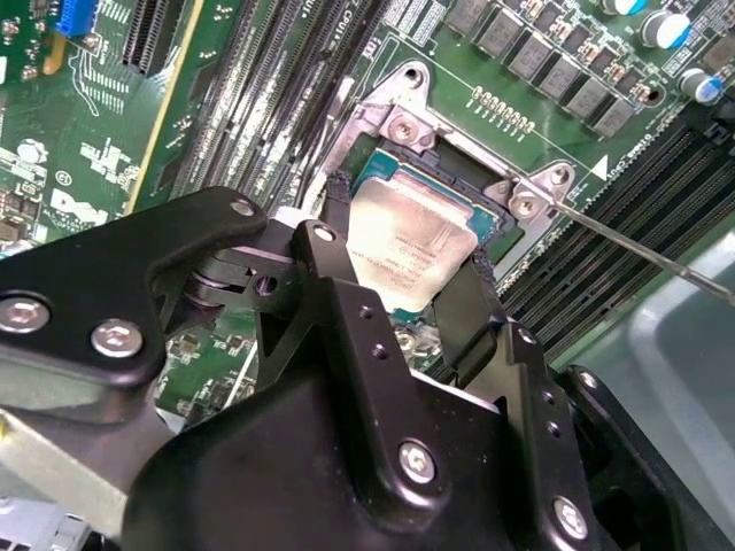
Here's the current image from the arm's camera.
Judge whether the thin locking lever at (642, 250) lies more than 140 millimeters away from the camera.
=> no
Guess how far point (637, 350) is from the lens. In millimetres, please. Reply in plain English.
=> 167 millimeters.
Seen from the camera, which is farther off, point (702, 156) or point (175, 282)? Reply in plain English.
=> Point (702, 156) is further.
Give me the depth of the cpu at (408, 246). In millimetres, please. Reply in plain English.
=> Somewhere near 148 millimeters.
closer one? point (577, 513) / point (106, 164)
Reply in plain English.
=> Point (577, 513) is the nearer one.
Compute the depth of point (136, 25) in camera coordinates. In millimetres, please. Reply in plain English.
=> Point (136, 25) sits about 116 millimeters away.
